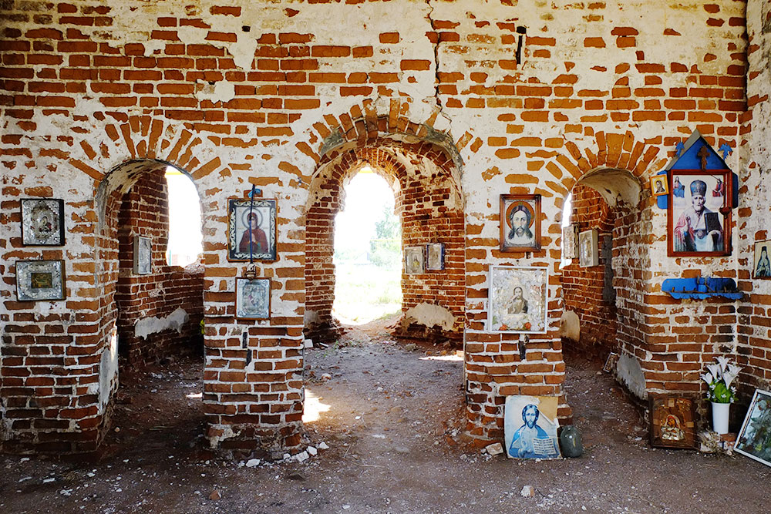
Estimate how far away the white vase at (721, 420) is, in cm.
408.6
